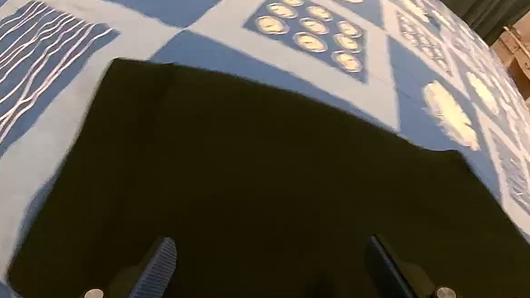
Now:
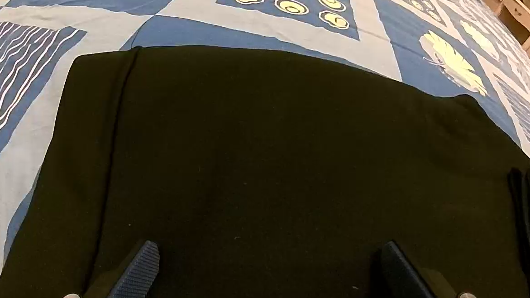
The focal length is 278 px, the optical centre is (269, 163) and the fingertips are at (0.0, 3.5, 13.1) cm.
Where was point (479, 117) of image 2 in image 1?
[464, 173]
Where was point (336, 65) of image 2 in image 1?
[339, 113]
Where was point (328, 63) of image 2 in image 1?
[332, 110]
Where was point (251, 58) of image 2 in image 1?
[265, 96]
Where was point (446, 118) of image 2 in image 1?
[434, 171]
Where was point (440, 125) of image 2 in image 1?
[428, 176]
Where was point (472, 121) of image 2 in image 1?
[458, 175]
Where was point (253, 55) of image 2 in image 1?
[267, 93]
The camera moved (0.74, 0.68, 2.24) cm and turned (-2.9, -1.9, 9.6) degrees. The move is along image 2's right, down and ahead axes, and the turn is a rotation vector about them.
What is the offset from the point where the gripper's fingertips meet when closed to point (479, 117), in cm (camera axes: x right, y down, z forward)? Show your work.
Same point in image 1: (464, 173)
Lens distortion: too large to triangulate
Depth ≈ 19.9 cm
Right of the camera ≈ 19.3 cm
Down from the camera ≈ -4.2 cm
From the fingertips = (right, down, depth) - fingertips = (19.3, -4.2, 19.9) - (0.0, 3.5, 13.1) = (19.3, -7.7, 6.8) cm
Between the fingers? no
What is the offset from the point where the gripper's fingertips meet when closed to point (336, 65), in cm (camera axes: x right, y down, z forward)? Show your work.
Same point in image 1: (339, 113)
Lens distortion: too large to triangulate
Depth ≈ 16.4 cm
Right of the camera ≈ 4.2 cm
Down from the camera ≈ -6.2 cm
From the fingertips = (right, down, depth) - fingertips = (4.2, -6.2, 16.4) - (0.0, 3.5, 13.1) = (4.2, -9.7, 3.3) cm
Between the fingers? no
